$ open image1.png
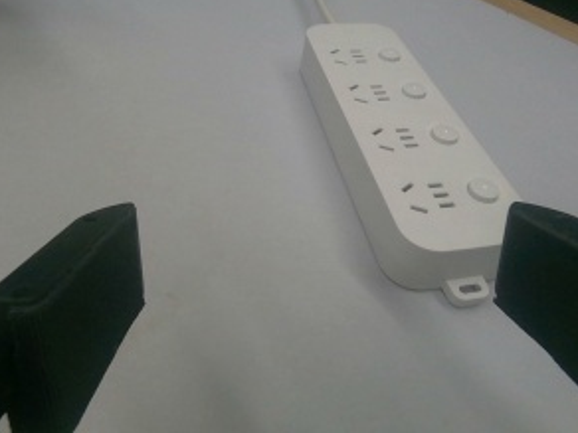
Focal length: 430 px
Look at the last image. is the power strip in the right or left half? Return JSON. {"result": "right"}
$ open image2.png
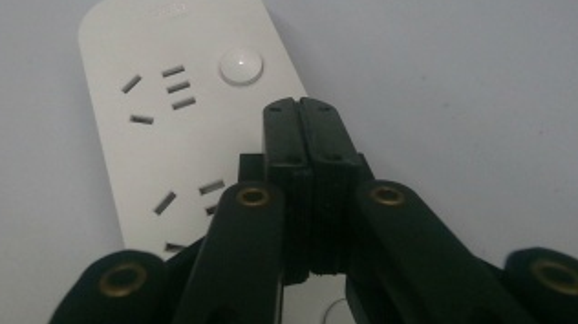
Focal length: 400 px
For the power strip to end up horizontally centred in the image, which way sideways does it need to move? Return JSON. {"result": "right"}
